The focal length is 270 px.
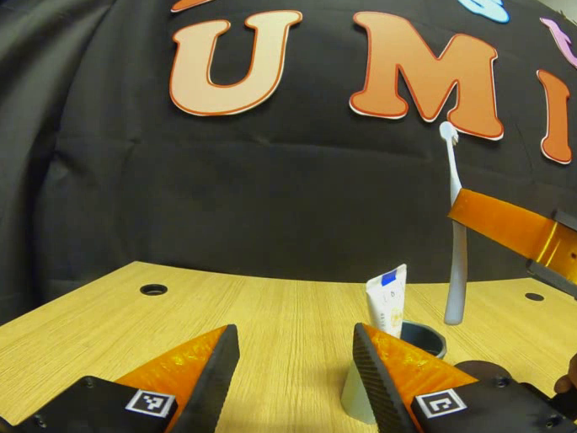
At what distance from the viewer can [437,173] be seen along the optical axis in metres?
0.517

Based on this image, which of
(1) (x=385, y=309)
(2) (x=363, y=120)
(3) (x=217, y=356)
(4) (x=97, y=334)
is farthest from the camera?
(2) (x=363, y=120)

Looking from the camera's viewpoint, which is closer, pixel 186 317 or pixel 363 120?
pixel 186 317

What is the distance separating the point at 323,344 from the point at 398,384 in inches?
11.41

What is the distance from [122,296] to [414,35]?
35.44 inches

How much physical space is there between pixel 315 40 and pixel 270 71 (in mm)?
136

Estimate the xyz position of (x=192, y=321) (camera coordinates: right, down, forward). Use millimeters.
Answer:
(-153, 186, 377)

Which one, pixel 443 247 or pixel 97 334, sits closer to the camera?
pixel 97 334

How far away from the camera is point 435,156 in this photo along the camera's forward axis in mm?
510

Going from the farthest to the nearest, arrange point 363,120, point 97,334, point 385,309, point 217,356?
point 363,120 → point 97,334 → point 385,309 → point 217,356

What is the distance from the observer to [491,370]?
21.7 cm

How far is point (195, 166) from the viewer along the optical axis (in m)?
0.566

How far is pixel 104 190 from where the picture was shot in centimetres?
57.7

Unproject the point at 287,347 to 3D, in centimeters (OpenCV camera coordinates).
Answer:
(-0.2, 20.1, 32.6)

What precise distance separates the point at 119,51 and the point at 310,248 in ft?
2.634

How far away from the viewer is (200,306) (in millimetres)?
432

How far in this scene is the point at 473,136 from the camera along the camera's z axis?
49.5 centimetres

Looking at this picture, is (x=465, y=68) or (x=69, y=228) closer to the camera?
(x=465, y=68)

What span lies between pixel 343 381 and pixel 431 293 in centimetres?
35.2

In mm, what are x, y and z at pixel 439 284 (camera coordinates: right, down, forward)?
(356, 180, 548)

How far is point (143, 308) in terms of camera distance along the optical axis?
0.389m

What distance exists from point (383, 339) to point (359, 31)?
0.664 m

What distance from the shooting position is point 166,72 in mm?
527
